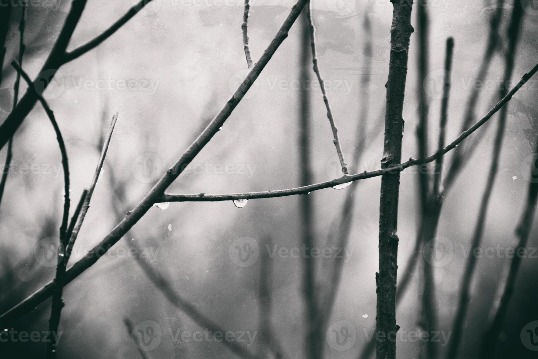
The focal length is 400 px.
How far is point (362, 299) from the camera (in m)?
0.396
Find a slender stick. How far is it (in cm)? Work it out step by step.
Position in the image: (443, 114)
Endpoints: (436, 196), (451, 37)
Size in pixels = sqrt((451 - 436)^2 + (196 - 37)^2) = 160 px
Physical size ≈ 17.0 cm
Distance from the camera = focal length * physical size / size in pixels = 400 * 17.0 / 160 = 42.5 cm
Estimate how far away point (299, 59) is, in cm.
42.6
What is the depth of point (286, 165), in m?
0.417
